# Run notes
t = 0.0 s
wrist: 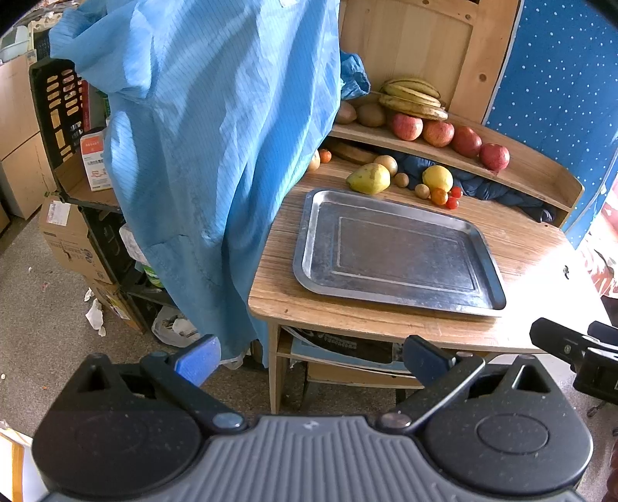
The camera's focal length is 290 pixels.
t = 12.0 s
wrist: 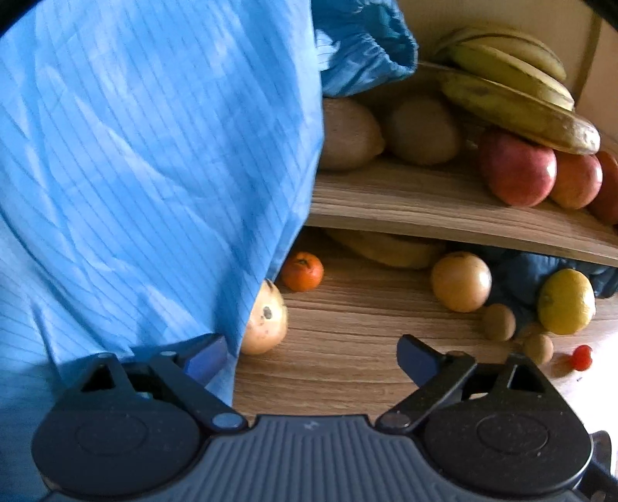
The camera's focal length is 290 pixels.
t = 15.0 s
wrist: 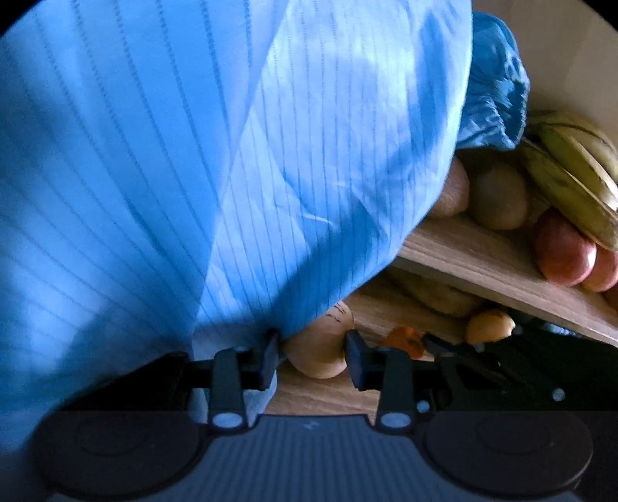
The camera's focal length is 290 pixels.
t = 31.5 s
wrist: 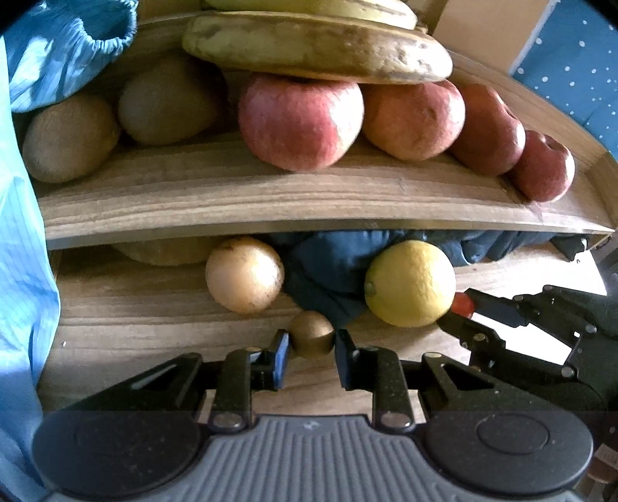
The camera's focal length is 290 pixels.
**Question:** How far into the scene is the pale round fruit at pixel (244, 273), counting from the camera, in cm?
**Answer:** 15.2 cm.

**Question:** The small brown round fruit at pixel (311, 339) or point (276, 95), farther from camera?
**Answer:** The small brown round fruit at pixel (311, 339).

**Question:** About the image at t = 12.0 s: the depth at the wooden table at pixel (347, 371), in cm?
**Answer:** 16.8 cm.

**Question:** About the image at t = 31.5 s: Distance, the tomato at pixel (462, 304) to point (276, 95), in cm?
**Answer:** 17.8 cm.

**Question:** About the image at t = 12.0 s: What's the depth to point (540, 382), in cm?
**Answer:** 6.3 cm.

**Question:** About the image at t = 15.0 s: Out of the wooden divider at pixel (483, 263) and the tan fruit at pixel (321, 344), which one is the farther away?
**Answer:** The wooden divider.

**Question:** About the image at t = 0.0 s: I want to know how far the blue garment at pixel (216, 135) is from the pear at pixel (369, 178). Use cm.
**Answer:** 24.0 cm.

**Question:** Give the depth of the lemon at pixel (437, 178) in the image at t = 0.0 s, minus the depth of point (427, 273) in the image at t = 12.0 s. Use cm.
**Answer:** 26.6 cm.

